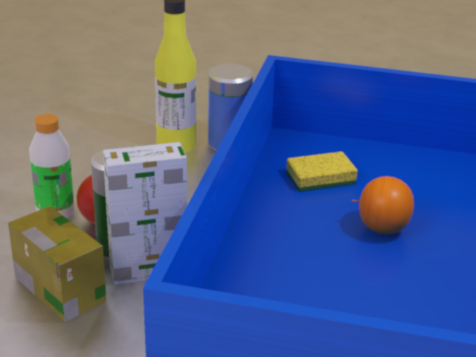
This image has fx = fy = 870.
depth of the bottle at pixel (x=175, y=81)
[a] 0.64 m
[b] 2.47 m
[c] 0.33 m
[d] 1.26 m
d

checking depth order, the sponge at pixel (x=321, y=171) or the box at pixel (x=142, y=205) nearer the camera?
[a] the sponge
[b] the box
b

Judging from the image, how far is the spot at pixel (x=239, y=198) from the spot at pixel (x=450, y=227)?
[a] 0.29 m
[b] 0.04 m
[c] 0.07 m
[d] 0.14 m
a

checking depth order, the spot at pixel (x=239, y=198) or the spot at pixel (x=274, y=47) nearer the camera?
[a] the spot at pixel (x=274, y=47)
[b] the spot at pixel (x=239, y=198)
b

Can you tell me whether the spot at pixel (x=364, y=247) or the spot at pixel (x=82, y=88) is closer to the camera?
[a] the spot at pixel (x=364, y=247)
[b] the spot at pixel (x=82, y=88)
a

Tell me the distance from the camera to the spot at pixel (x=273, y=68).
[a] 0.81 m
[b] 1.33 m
b

